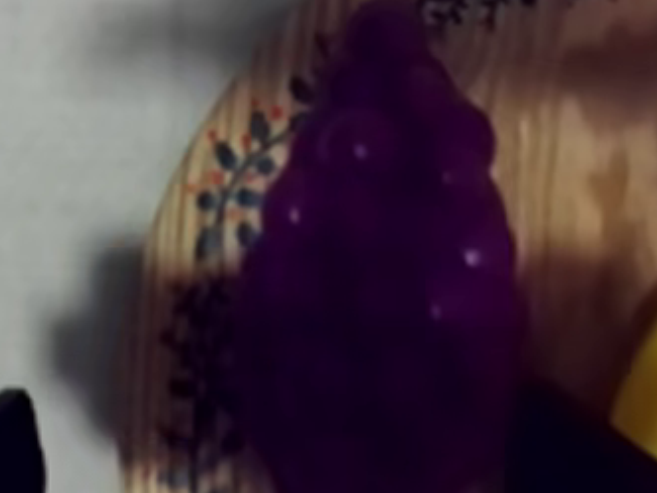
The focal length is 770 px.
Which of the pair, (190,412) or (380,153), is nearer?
(380,153)

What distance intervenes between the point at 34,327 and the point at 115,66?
0.074 metres

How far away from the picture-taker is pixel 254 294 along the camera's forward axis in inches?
6.15

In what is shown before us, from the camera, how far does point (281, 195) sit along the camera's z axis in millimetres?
153

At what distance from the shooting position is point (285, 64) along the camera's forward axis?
7.18 inches

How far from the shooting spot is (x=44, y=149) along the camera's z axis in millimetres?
197

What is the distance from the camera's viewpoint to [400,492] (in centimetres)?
14.8

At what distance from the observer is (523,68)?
18.7 cm

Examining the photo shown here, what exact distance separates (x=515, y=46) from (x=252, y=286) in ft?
0.298

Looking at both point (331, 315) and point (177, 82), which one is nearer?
point (331, 315)

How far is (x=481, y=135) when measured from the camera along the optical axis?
15.5cm

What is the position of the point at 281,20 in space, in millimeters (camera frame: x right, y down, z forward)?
(-12, -58, 194)

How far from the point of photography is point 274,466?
0.157 m

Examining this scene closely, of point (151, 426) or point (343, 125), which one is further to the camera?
point (151, 426)

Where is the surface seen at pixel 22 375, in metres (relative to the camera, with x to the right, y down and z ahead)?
(-0.084, 0.036, 0.198)

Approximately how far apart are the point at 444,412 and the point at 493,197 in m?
0.044

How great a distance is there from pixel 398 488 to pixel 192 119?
10.6 centimetres

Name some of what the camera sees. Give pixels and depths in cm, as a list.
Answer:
- round wooden board (650, 88): 18.7 cm
